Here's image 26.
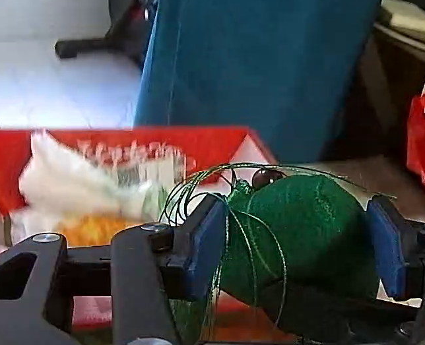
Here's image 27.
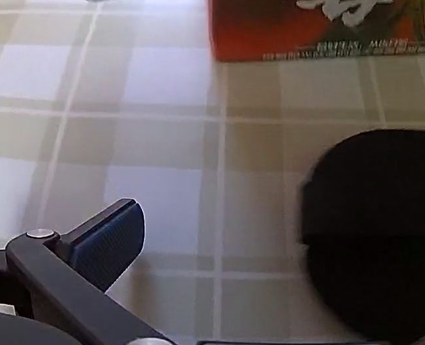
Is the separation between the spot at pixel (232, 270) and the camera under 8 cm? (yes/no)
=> no
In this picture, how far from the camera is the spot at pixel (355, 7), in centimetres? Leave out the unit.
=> 18.0
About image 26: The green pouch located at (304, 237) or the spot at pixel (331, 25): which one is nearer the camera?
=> green pouch located at (304, 237)
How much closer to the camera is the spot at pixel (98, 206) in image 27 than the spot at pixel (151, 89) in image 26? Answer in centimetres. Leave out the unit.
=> 44.8
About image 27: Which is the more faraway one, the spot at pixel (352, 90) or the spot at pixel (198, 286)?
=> spot at pixel (352, 90)
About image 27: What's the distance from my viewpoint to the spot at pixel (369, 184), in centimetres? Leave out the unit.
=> 18.0
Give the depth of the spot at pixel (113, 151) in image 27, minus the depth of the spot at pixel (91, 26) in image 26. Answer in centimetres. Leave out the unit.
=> -193.6
